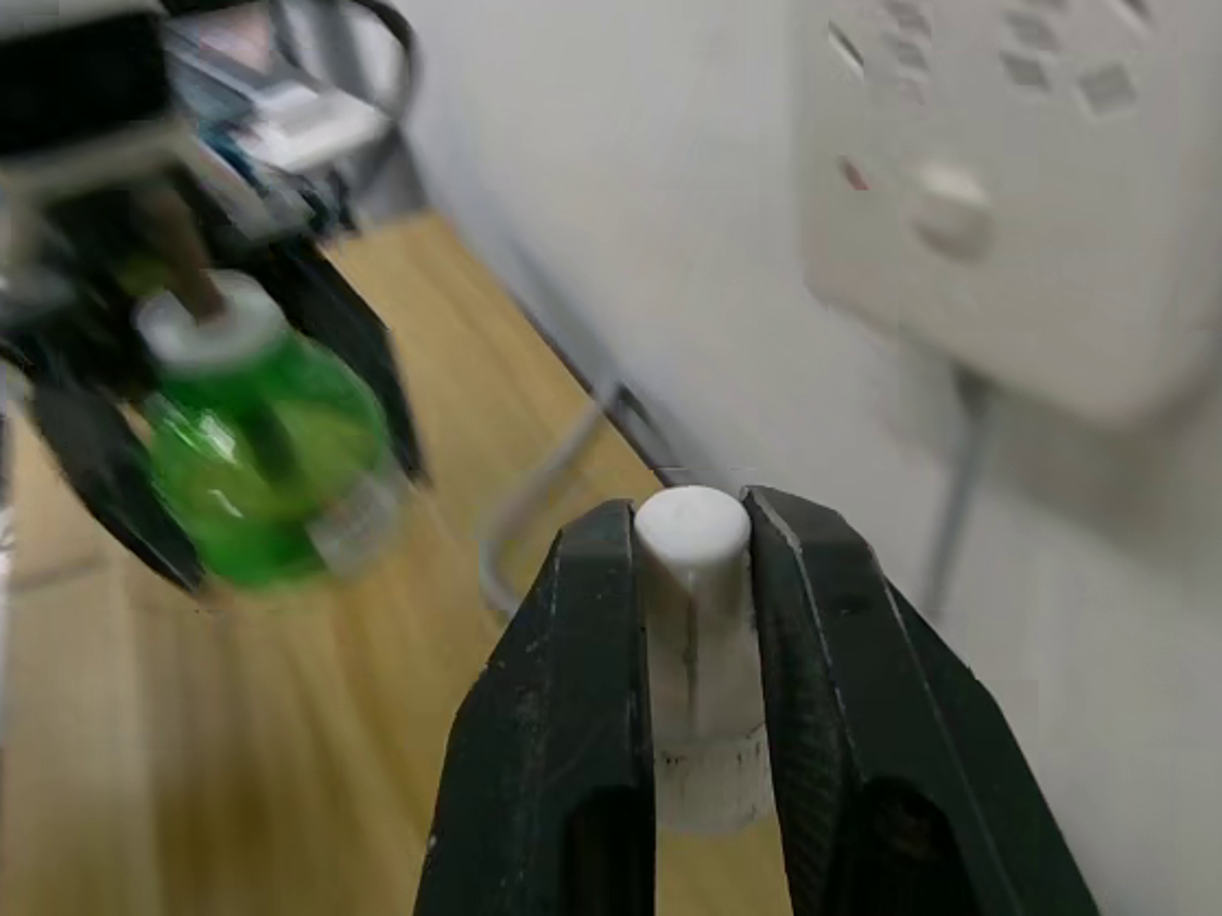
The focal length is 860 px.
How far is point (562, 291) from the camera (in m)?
0.536
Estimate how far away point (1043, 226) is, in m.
0.148
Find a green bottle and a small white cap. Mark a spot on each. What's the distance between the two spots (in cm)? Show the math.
Green bottle: pixel (276, 473), depth: about 18.6 cm
Small white cap: pixel (217, 346), depth: about 18.3 cm
Gap across the image: about 3.0 cm
Depth gap = 18.6 - 18.3 = 0.3 cm
Straight-line distance = sqrt(gap across the image^2 + depth gap^2) = sqrt(3.0^2 + 0.3^2) = 3.0 cm
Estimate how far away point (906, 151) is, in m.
0.161
